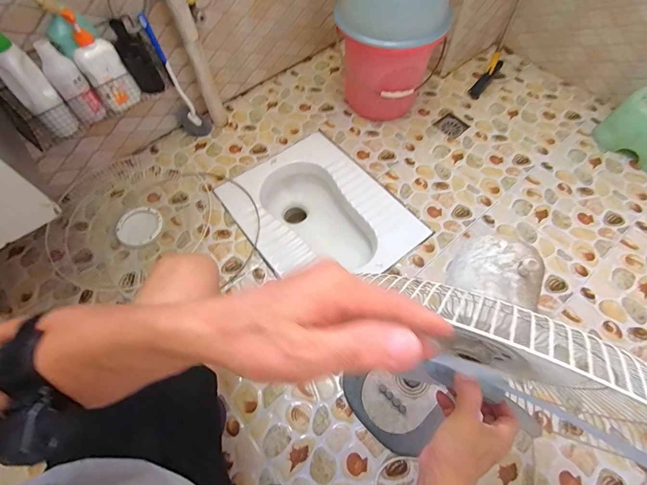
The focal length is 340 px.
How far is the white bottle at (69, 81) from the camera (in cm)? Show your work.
Edge pixels: (36, 40), (100, 121)
True size across the view ≈ 23.2 cm
Apparent size = sqrt((100 - 36)^2 + (121 - 40)^2) = 103 px
Depth = focal length * true size / apparent size = 340 * 23.2 / 103 = 76.6 cm
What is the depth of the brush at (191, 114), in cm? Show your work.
Edge pixels: (138, 18), (209, 133)
True size across the view ≈ 40.2 cm
Apparent size = sqrt((209 - 138)^2 + (133 - 18)^2) = 135 px
Depth = focal length * true size / apparent size = 340 * 40.2 / 135 = 101.2 cm
